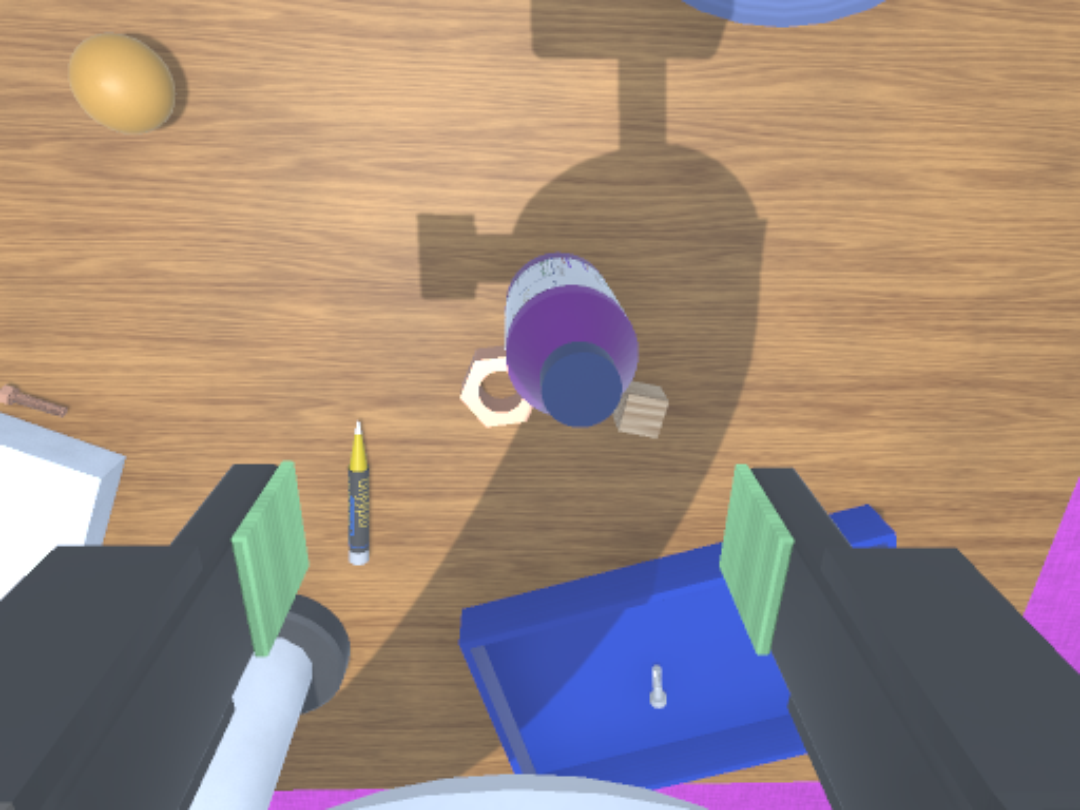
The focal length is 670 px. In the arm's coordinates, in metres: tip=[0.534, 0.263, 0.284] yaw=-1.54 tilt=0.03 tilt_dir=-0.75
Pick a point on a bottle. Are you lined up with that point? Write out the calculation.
Bottle: at (568, 340)
Where the gripper would land: (509, 262)
Offset right in the picture ≈ 0.023 m
Offset up in the picture ≈ -0.009 m
Picture right, in the arm's axes = (cos(yaw), sin(yaw)) = (cos(-1.54), sin(-1.54)) = (0.031, -1.000)
Picture up, in the arm's axes = (-sin(yaw), cos(yaw)) = (1.000, 0.031)
Move = offset right × picture right + offset up × picture up = 0.023 × (0.031, -1.000) + (-0.009) × (1.000, 0.031) = (-0.008, -0.023) m
Goal = tip + move = (0.534, 0.263) + (-0.008, -0.023) = (0.526, 0.240) m
Length of the move = √((-0.008)² + (-0.023)²) = 0.024 m
Lined up (within 0.02 m)? 0.024 ≥ 0.02, so no
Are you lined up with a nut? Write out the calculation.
Nut: at (486, 401)
Where the gripper would land: (509, 262)
Offset right in the picture ≈ -0.012 m
Offset up in the picture ≈ -0.074 m
Picture right, in the arm's axes = (cos(yaw), sin(yaw)) = (cos(-1.54), sin(-1.54)) = (0.031, -1.000)
Picture up, in the arm's axes = (-sin(yaw), cos(yaw)) = (1.000, 0.031)
Move = offset right × picture right + offset up × picture up = -0.012 × (0.031, -1.000) + (-0.074) × (1.000, 0.031) = (-0.074, 0.010) m
Goal = tip + move = (0.534, 0.263) + (-0.074, 0.010) = (0.460, 0.273) m
Length of the move = √((-0.074)² + 0.010²) = 0.075 m
Lined up (within 0.02 m)? 0.075 ≥ 0.02, so no
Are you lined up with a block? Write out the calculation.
Block: at (642, 410)
Where the gripper would land: (509, 262)
Offset right in the picture ≈ 0.073 m
Offset up in the picture ≈ -0.075 m
Picture right, in the arm's axes = (cos(yaw), sin(yaw)) = (cos(-1.54), sin(-1.54)) = (0.031, -1.000)
Picture up, in the arm's axes = (-sin(yaw), cos(yaw)) = (1.000, 0.031)
Move = offset right × picture right + offset up × picture up = 0.073 × (0.031, -1.000) + (-0.075) × (1.000, 0.031) = (-0.073, -0.075) m
Goal = tip + move = (0.534, 0.263) + (-0.073, -0.075) = (0.461, 0.188) m
Length of the move = √((-0.073)² + (-0.075)²) = 0.105 m
Lined up (within 0.02 m)? 0.105 ≥ 0.02, so no
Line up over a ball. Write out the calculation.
Ball: at (121, 83)
Where the gripper would land: (509, 262)
Offset right in the picture ≈ -0.160 m
Offset up in the picture ≈ 0.080 m
Picture right, in the arm's axes = (cos(yaw), sin(yaw)) = (cos(-1.54), sin(-1.54)) = (0.031, -1.000)
Picture up, in the arm's axes = (-sin(yaw), cos(yaw)) = (1.000, 0.031)
Move = offset right × picture right + offset up × picture up = -0.160 × (0.031, -1.000) + 0.080 × (1.000, 0.031) = (0.075, 0.162) m
Goal = tip + move = (0.534, 0.263) + (0.075, 0.162) = (0.609, 0.425) m
Length of the move = √(0.075² + 0.162²) = 0.179 m
Already lined up (within 0.02 m)? 0.179 ≥ 0.02, so no
